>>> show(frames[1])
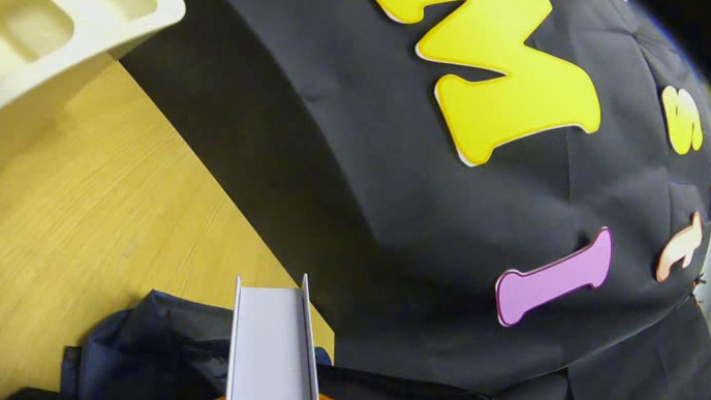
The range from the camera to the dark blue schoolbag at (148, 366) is 16.8 cm.
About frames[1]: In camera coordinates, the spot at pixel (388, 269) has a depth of 53.3 cm.
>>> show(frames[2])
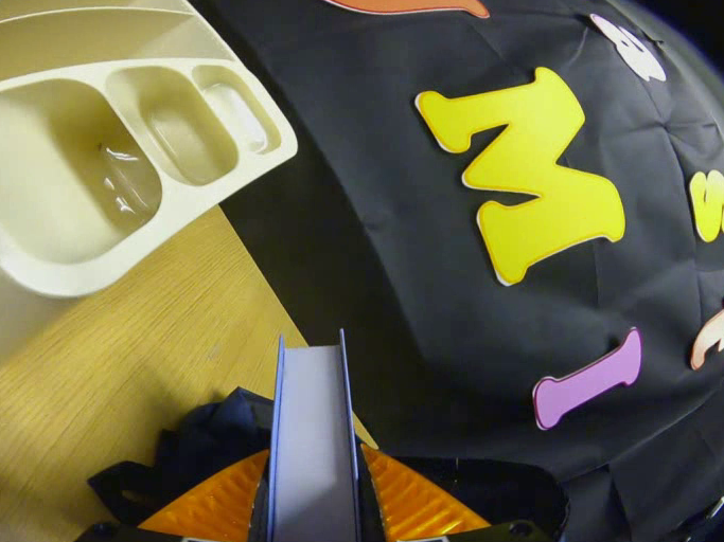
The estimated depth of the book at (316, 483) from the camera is 10.1 cm.
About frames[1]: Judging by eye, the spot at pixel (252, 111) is 39.4 cm from the camera.
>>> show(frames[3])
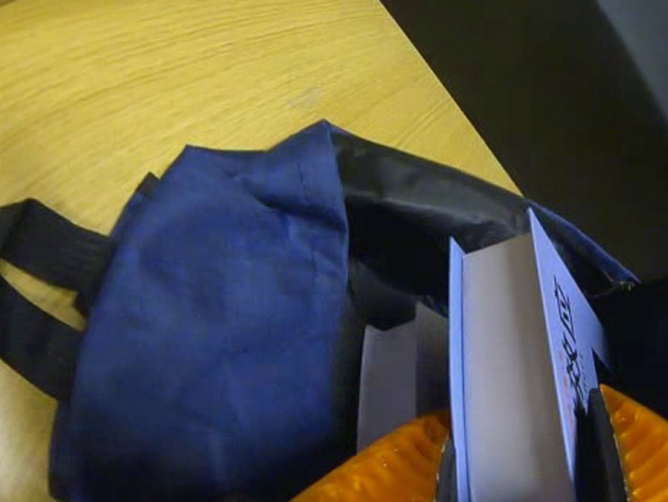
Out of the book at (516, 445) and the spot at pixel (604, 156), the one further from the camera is the spot at pixel (604, 156).
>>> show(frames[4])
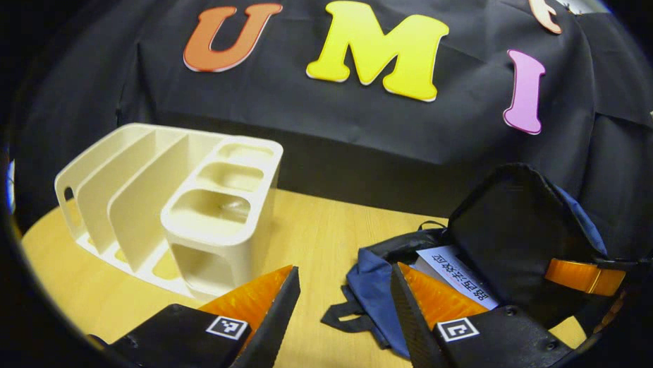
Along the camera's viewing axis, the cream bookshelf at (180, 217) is 19.3 cm out.
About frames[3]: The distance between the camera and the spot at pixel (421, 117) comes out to 37.8 cm.
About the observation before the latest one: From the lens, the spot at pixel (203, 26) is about 23.5 cm away.
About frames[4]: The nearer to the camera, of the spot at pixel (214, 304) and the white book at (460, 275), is the spot at pixel (214, 304).
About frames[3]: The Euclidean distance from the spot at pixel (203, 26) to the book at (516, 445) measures 27.4 cm.
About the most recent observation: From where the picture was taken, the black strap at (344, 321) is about 23.1 cm away.
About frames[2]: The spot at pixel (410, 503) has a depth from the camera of 8.5 cm.
